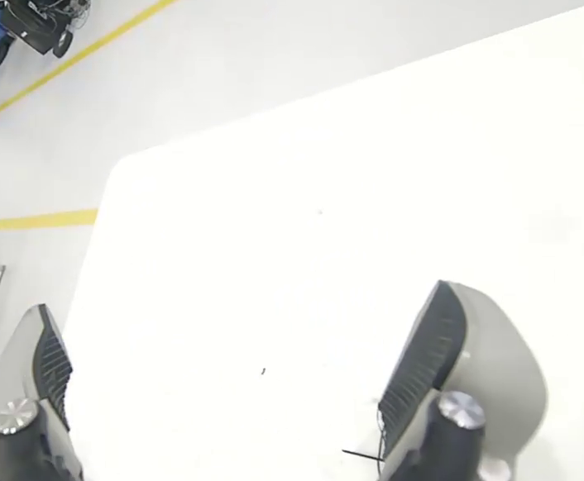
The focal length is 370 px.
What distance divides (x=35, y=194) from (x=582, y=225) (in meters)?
3.154

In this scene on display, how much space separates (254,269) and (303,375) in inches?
6.08

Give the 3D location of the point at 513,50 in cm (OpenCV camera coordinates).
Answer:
(21.3, -18.6, 43.9)

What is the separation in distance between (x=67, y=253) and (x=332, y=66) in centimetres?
174.4

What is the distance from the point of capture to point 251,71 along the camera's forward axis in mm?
1768

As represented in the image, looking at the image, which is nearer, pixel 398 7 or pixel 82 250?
pixel 398 7

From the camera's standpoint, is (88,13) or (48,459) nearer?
(48,459)

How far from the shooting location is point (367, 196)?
0.451 meters

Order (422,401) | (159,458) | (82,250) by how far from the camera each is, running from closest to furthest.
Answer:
1. (422,401)
2. (159,458)
3. (82,250)

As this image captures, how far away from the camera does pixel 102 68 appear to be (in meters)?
2.682

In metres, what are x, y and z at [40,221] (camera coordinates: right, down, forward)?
(-1.806, -0.141, 2.383)

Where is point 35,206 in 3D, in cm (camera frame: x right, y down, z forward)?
(-192.3, -25.9, 250.2)

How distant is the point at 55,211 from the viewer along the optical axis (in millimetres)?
2307

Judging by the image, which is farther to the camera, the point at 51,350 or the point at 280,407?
the point at 280,407

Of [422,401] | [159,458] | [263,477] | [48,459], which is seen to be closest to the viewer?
[48,459]

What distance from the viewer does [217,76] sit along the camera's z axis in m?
1.893

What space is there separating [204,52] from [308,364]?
6.699 feet

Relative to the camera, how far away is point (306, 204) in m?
0.487

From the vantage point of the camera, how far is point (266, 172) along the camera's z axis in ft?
1.785

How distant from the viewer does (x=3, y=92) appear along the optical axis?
151.21 inches

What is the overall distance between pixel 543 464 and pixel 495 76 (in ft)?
1.179

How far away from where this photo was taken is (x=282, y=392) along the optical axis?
1.320 ft

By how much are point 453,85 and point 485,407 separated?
439mm
